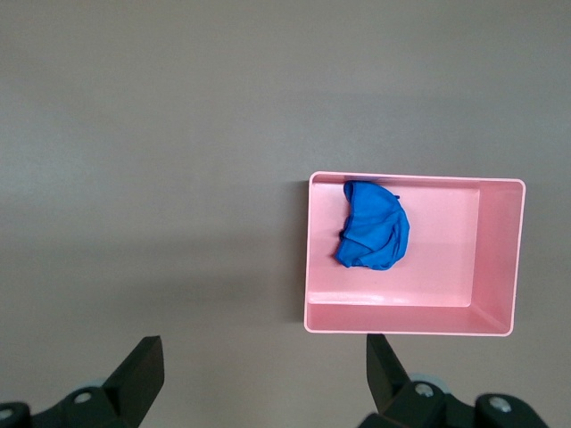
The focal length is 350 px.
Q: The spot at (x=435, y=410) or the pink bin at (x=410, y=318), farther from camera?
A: the pink bin at (x=410, y=318)
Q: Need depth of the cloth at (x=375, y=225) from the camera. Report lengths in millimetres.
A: 574mm
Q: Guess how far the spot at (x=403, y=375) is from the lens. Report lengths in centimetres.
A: 12cm
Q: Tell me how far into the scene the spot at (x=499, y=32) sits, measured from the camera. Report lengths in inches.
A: 23in
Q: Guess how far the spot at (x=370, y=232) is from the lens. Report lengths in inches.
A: 22in
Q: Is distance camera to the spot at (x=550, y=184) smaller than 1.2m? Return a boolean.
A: true
